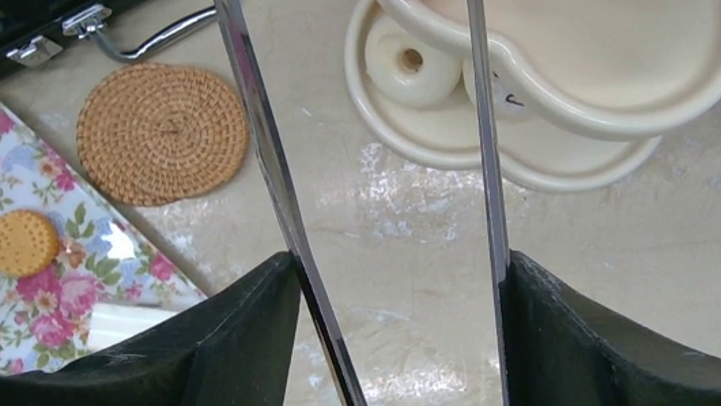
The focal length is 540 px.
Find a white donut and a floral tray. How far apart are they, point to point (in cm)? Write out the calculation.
White donut: at (416, 75), depth ≈ 36.8 cm
Floral tray: at (21, 326), depth ≈ 38.9 cm
Difference across the image ≈ 34.1 cm
Depth difference = 38.9 − 36.8 = 2.1 cm
Distance = √(difference across the image² + depth difference²) = √(34.1² + 2.1²) = 34.2 cm
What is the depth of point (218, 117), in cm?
39.1
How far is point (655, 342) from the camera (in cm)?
8.3
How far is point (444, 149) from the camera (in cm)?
40.0
